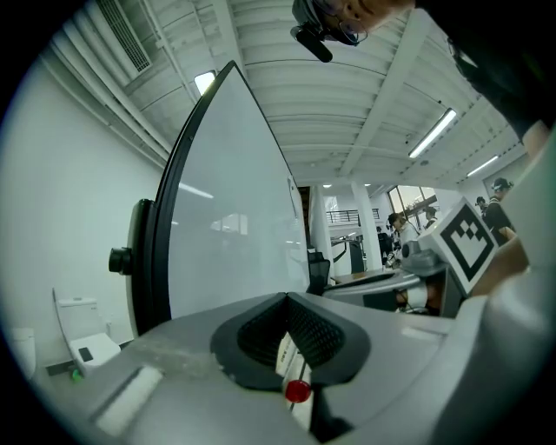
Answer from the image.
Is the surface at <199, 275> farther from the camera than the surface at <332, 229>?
Nope
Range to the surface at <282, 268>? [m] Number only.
0.47
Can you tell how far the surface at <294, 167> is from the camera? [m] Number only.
2.51
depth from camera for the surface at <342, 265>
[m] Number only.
2.57
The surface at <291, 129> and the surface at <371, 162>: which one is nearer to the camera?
surface at <291, 129>
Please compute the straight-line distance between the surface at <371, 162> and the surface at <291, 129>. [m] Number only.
1.81
